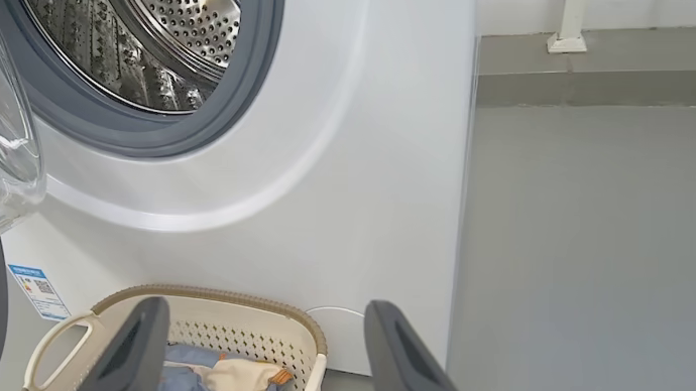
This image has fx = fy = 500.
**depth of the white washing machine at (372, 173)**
40.7 centimeters

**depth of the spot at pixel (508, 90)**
110.2 centimeters

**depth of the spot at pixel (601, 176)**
88.9 centimeters

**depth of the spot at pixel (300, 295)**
50.9 centimeters

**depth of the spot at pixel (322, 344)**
45.0 centimeters

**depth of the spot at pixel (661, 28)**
118.5 centimeters

